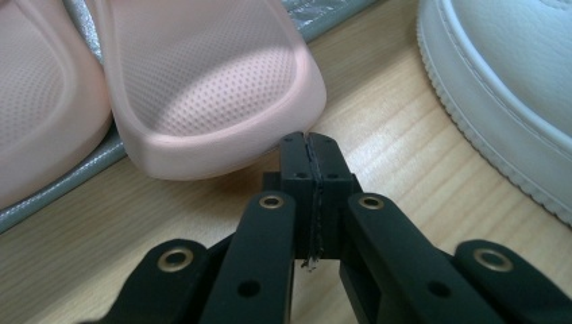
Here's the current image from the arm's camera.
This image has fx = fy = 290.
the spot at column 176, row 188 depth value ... 13.4 centimetres
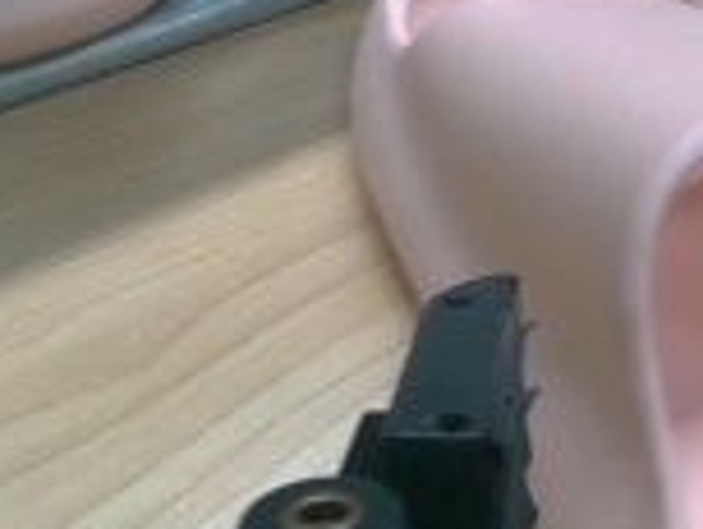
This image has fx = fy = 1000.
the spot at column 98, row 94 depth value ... 25.4 centimetres
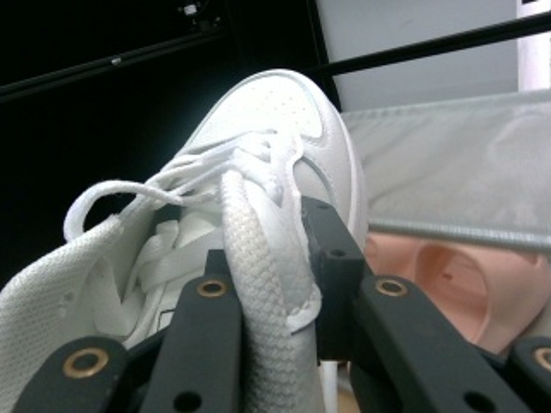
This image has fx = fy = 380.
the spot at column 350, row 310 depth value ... 8.0 centimetres
